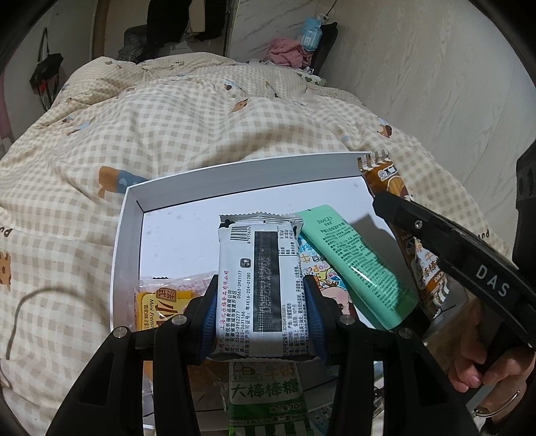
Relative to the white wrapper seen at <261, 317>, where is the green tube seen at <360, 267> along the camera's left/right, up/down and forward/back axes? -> Right 7.1 centimetres, up 1.5 centimetres, forward 4.3 centimetres
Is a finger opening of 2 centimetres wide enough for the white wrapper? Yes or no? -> No
